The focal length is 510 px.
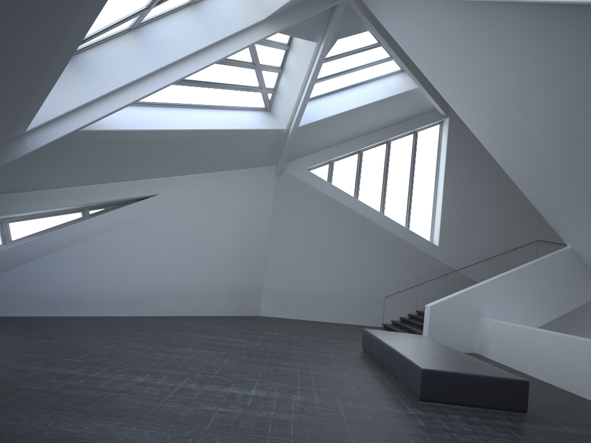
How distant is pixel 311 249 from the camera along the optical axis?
2080 cm

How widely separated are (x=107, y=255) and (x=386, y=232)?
12.0 meters

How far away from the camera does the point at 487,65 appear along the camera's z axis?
1114 cm

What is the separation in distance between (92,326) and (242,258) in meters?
7.86

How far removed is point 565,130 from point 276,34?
908cm

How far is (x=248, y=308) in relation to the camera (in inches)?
762

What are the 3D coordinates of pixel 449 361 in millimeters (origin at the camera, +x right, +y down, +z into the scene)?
(2449, 2229, 8150)

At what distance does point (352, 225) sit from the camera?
2138 centimetres

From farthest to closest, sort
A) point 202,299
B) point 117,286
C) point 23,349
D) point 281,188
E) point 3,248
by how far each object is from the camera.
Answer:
point 281,188
point 202,299
point 117,286
point 3,248
point 23,349

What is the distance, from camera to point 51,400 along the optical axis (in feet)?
18.1

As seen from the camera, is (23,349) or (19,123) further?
(19,123)

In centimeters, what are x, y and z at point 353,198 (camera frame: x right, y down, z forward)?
(243, -98, 2148)

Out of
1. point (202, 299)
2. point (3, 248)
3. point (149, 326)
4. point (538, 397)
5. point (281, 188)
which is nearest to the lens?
point (538, 397)

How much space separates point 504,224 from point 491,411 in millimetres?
18006

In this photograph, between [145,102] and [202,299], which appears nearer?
[145,102]

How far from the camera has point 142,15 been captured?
35.5 feet

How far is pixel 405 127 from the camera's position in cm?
2242

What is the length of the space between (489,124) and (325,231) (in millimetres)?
8640

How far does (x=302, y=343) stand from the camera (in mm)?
12895

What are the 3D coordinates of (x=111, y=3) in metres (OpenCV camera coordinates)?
(-3.27, -3.87, 9.09)

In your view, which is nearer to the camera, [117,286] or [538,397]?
[538,397]

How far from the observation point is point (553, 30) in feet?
26.6

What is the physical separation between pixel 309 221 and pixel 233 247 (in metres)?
3.79
